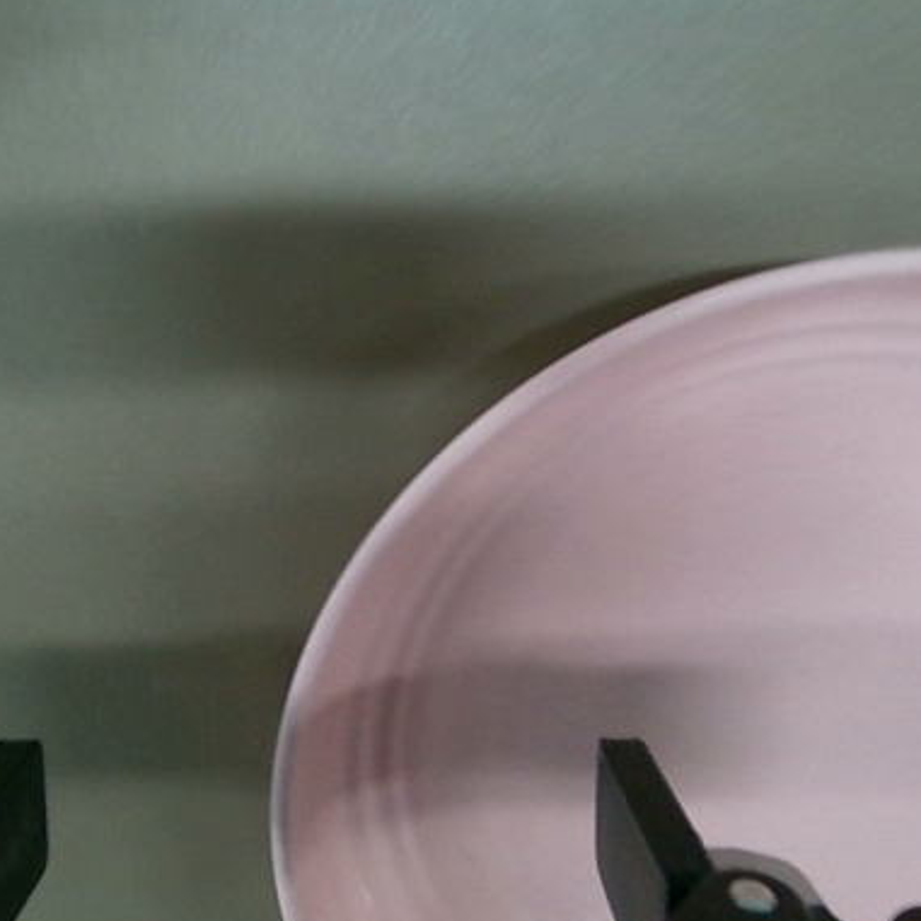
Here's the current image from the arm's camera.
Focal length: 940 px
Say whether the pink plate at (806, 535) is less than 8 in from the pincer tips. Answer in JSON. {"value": true}
